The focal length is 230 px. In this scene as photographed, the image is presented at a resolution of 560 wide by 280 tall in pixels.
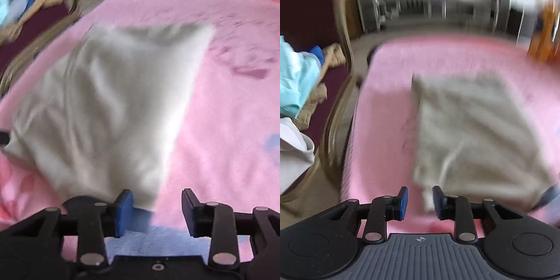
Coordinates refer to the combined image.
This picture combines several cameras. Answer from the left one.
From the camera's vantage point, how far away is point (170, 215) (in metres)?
0.18

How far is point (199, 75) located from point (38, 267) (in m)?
0.27

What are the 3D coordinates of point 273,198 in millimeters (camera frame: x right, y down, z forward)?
(118, 53, 172)

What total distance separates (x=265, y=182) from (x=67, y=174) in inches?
7.37

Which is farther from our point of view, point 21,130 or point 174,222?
point 21,130

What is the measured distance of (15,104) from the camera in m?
0.33

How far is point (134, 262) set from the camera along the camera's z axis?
0.185ft

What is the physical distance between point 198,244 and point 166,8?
1.421 feet

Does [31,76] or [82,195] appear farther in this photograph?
[31,76]

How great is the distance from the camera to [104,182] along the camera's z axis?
19.7cm

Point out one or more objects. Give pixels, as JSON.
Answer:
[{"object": "folded beige garment", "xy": [109, 101]}]

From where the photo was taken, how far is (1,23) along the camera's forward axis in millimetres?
323

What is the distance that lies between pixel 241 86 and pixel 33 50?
399 mm

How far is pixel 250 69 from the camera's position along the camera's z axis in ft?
0.88

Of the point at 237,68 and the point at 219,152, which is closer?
the point at 219,152

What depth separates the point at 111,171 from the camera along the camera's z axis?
201mm

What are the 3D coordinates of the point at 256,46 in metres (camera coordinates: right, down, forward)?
(0.177, -0.147, 0.295)

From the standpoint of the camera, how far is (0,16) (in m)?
0.32
